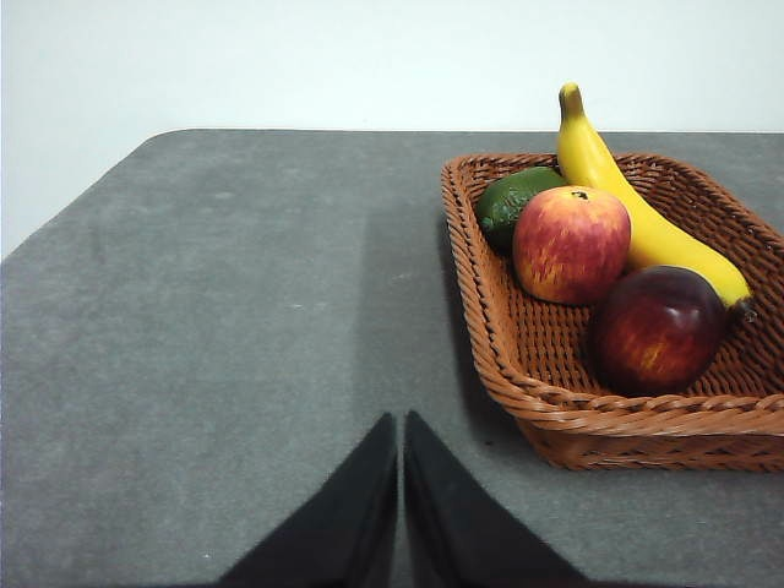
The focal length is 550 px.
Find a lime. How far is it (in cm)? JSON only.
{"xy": [512, 200], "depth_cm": 38.3}
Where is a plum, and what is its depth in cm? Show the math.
Pixel: (657, 328)
Edge pixels: (610, 386), (701, 277)
Size in the image = sqrt((701 - 610)**2 + (386 - 277)**2) = 142 px
Physical size ~ 6.9 cm
Depth = focal length * physical size / size in the image = 550 * 6.9 / 142 = 26.7 cm
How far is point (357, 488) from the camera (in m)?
0.089
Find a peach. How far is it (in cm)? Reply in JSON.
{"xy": [570, 244], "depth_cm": 32.0}
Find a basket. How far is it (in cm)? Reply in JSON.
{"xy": [515, 368], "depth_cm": 22.8}
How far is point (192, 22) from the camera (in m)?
0.619
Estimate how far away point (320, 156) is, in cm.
61.6
